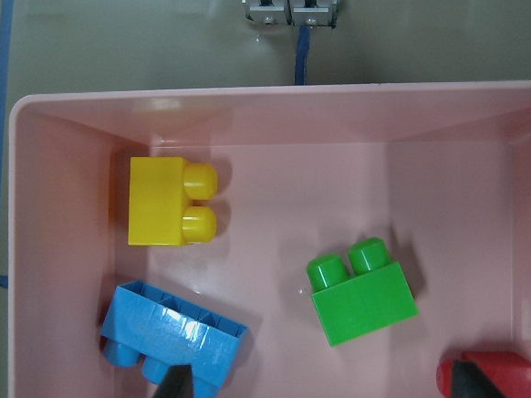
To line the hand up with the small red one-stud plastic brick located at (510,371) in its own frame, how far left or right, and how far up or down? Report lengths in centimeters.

13.4 centimeters right / 5.3 centimeters down.

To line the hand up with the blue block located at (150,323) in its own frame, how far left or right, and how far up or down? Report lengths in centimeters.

10.8 centimeters left / 2.6 centimeters down.

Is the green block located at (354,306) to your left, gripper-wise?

Nope.

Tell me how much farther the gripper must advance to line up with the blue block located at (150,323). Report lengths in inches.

5.1 inches.

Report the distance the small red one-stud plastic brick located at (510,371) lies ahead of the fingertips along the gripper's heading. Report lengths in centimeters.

11.3 centimeters.

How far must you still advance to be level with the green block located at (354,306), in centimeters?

12.1 centimeters.

